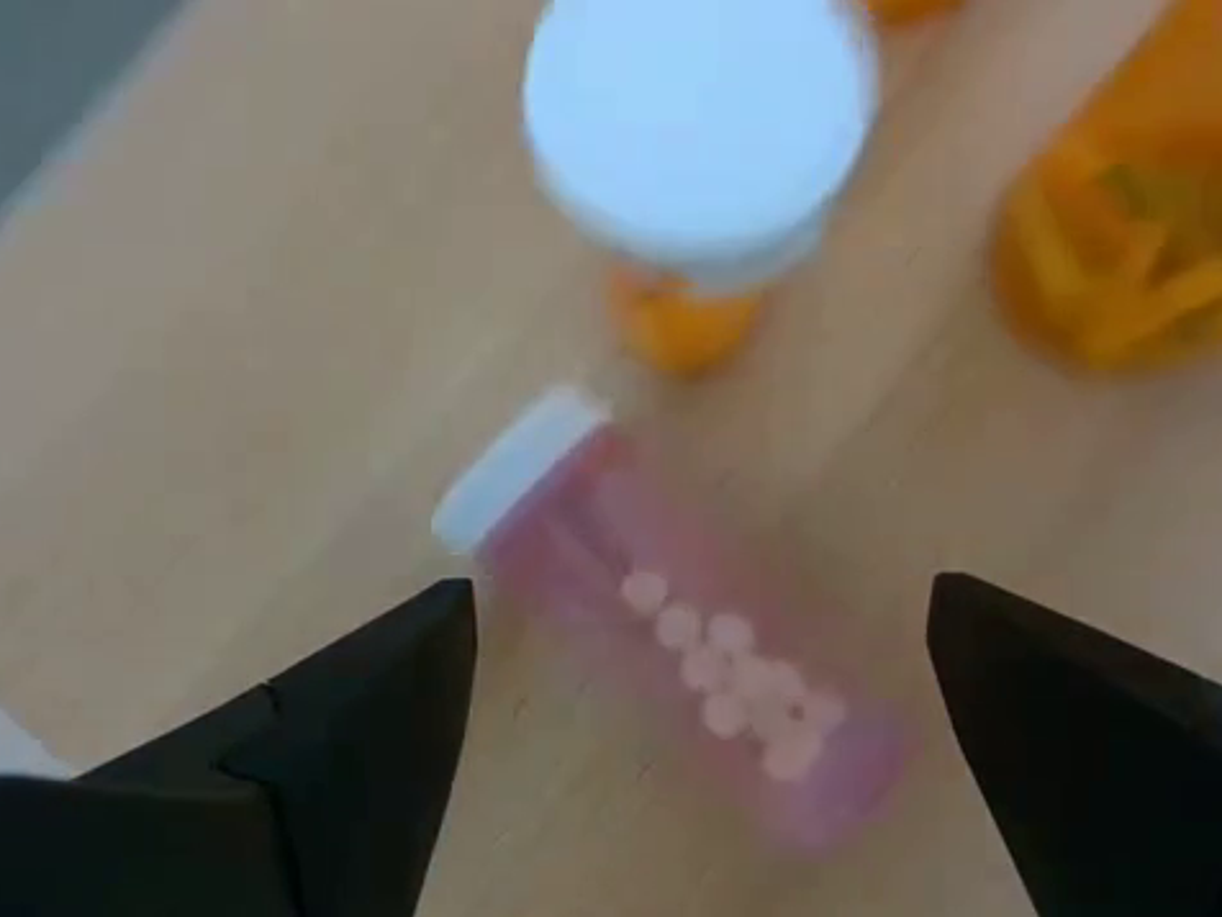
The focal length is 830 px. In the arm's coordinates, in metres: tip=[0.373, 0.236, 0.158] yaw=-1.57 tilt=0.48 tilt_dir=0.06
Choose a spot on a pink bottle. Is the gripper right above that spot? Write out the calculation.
Pink bottle: at (671, 615)
Going straight down, the gripper lands at: (697, 612)
Offset right in the image ≈ -0.004 m
Offset up in the image ≈ -0.001 m
Image right, in the arm's axes = (cos(yaw), sin(yaw)) = (cos(-1.57), sin(-1.57)) = (0.001, -1.000)
Image up, in the arm's axes = (-sin(yaw), cos(yaw)) = (1.000, 0.001)
Move = offset right × image right + offset up × image up = -0.004 × (0.001, -1.000) + (-0.001) × (1.000, 0.001) = (-0.001, 0.004) m
Goal = tip + move = (0.373, 0.236) + (-0.001, 0.004) = (0.372, 0.240) m
Distance to move = √((-0.001)² + 0.004²) = 0.004 m
Lined up (within 0.02 m)? 0.004 < 0.02, so yes
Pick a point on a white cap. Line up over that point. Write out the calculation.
White cap: at (568, 414)
Going straight down, the gripper lands at: (697, 612)
Offset right in the image ≈ -0.018 m
Offset up in the image ≈ 0.028 m
Image right, in the arm's axes = (cos(yaw), sin(yaw)) = (cos(-1.57), sin(-1.57)) = (0.001, -1.000)
Image up, in the arm's axes = (-sin(yaw), cos(yaw)) = (1.000, 0.001)
Move = offset right × image right + offset up × image up = -0.018 × (0.001, -1.000) + 0.028 × (1.000, 0.001) = (0.028, 0.018) m
Goal = tip + move = (0.373, 0.236) + (0.028, 0.018) = (0.401, 0.254) m
Distance to move = √(0.028² + 0.018²) = 0.033 m
Lined up before moving (within 0.02 m)? 0.033 ≥ 0.02, so no
